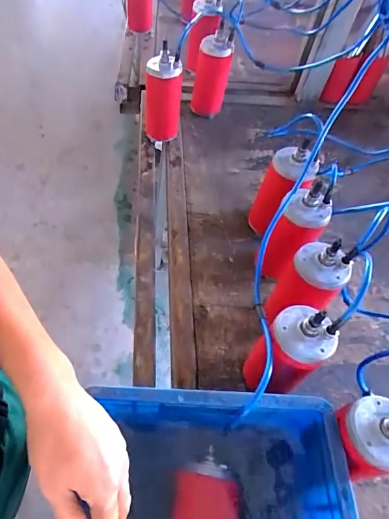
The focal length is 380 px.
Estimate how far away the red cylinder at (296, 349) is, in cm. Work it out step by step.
Edges: (245, 386), (327, 316)
Real size ≈ 14.9 cm
Size in the image = √((327 − 245)² + (386 − 316)²) = 108 px
Depth = focal length × real size / size in the image = 380 × 14.9 / 108 = 52.4 cm
